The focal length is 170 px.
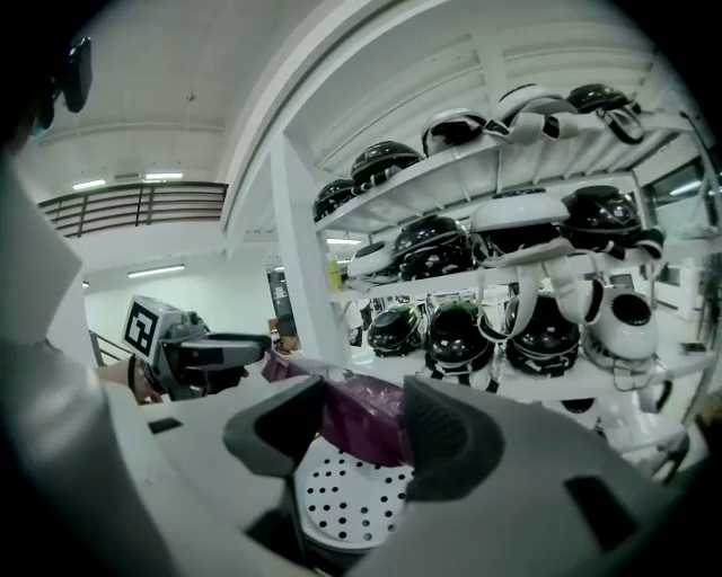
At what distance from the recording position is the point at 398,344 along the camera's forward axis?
92.0cm

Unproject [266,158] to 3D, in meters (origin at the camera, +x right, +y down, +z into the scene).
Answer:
(-0.770, -1.078, 1.075)

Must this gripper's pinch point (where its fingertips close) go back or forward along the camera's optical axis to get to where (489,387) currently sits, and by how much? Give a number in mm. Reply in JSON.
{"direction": "forward", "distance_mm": 337}

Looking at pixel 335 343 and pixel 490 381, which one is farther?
pixel 335 343

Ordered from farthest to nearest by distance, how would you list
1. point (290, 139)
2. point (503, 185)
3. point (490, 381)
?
point (290, 139), point (503, 185), point (490, 381)

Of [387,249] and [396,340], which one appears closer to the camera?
[387,249]

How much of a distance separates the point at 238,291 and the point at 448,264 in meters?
4.592

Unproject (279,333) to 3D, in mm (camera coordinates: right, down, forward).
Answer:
(-1974, 1025, 3797)

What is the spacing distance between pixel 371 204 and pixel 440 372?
81.0 cm

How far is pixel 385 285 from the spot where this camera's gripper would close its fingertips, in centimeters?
61.5

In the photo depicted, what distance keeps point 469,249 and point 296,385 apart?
0.716 m

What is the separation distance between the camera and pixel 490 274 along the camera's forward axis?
445mm

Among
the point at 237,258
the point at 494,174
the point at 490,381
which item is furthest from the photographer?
the point at 237,258

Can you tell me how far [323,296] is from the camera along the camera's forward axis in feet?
3.291

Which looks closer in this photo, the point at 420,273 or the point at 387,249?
the point at 420,273

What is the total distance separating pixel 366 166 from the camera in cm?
59.1

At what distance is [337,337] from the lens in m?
1.029

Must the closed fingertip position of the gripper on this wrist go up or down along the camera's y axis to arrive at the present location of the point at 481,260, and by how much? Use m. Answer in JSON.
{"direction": "up", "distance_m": 0.161}

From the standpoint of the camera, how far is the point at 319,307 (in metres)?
0.983

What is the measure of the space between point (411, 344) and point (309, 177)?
1.256m

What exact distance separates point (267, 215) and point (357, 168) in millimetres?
2482

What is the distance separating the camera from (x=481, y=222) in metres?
0.465

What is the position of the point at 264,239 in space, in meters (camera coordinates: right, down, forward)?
(-1.934, -1.019, 3.060)

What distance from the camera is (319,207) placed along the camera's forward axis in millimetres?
844

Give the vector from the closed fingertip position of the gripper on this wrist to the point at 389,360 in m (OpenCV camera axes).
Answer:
(0.165, 0.338, 0.802)

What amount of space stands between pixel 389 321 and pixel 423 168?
79.2cm

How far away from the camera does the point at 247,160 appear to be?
50.00 inches
